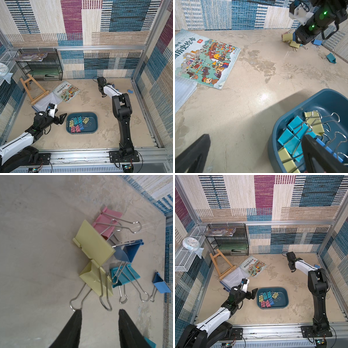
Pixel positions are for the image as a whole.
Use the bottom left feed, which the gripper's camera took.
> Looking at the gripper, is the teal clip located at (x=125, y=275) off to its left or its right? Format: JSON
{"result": "right"}
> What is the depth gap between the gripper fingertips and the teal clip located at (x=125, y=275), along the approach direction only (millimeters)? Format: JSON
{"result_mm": 79}
